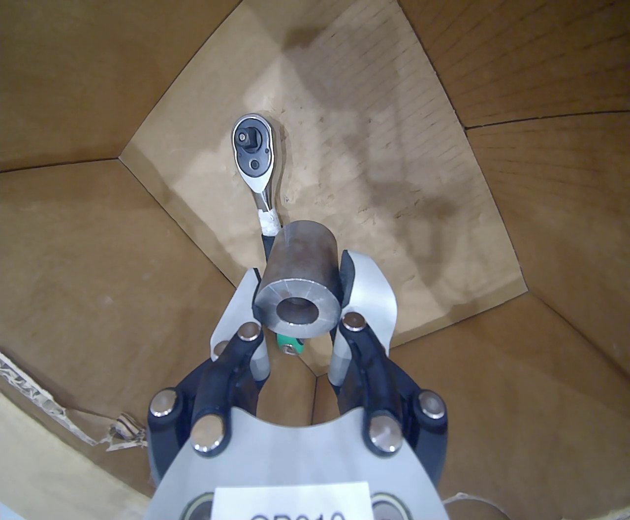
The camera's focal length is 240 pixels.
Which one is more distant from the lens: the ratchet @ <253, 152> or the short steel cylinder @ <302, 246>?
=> the ratchet
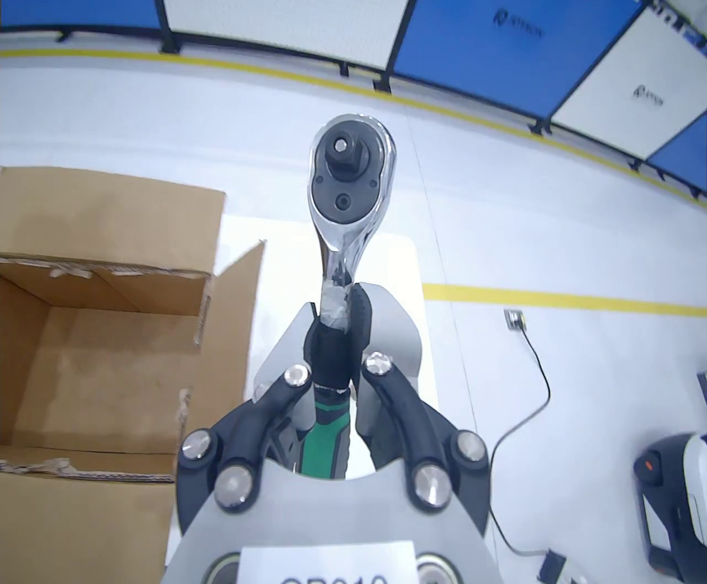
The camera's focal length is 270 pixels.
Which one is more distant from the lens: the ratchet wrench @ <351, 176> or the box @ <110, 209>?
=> the box
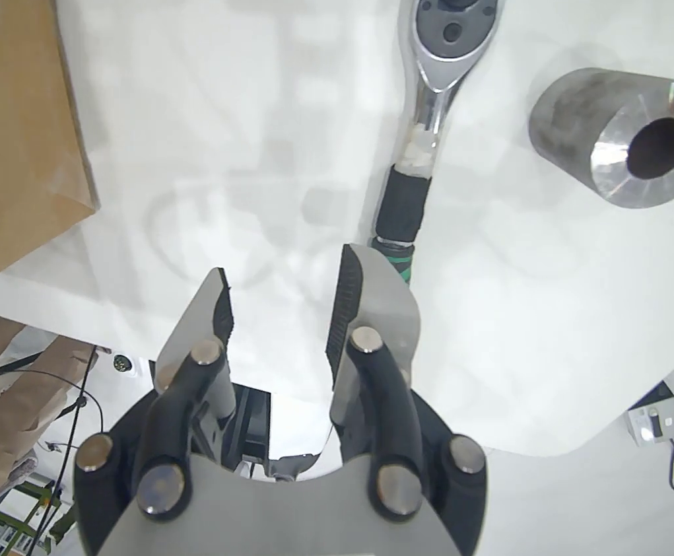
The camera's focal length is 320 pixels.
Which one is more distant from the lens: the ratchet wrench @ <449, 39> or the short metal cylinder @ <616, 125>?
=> the ratchet wrench
